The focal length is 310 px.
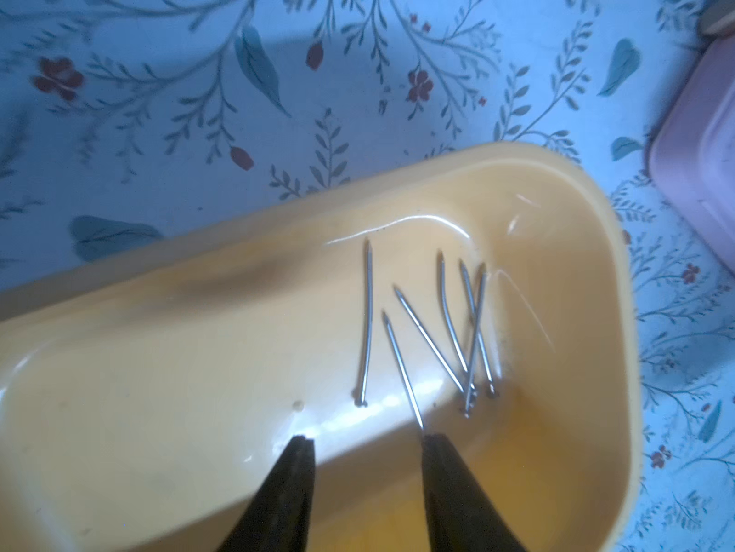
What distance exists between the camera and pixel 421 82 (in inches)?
5.49

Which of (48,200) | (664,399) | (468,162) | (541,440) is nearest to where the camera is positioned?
(468,162)

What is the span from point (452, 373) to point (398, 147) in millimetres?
109

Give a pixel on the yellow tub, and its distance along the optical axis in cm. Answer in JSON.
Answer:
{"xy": [162, 382], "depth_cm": 12.8}

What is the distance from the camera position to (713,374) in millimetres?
224

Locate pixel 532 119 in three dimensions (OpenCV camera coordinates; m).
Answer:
(0.083, -0.073, 0.156)

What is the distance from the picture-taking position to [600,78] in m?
0.163

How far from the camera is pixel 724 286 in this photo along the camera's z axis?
212 mm

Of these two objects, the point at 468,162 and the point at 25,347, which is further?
the point at 25,347

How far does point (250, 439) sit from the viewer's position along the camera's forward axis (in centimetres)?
14.1

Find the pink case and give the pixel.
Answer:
(734,167)

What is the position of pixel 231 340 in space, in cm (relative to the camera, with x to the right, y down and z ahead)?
(-5.8, 2.6, 13.2)

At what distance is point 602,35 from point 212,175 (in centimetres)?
20.1

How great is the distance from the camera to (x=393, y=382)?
15.6cm

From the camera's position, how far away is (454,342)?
0.159m

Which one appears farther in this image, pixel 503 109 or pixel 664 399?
pixel 664 399

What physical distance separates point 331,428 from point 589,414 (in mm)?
112

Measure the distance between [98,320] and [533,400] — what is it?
0.195 meters

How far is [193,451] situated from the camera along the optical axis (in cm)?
13.6
